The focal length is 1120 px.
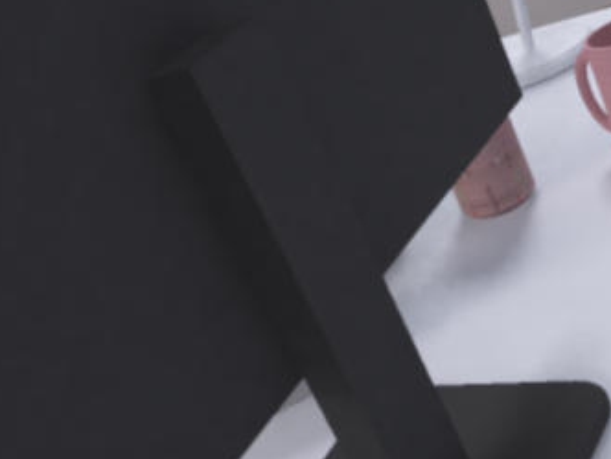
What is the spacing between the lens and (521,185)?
86.9 centimetres

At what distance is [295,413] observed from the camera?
74.9 centimetres

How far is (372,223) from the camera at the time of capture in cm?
58.5

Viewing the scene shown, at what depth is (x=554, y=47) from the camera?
3.684ft

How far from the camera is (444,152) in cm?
64.8

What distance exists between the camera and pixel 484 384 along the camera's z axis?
66.2 cm

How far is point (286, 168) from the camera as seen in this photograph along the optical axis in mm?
494

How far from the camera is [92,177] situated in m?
0.444
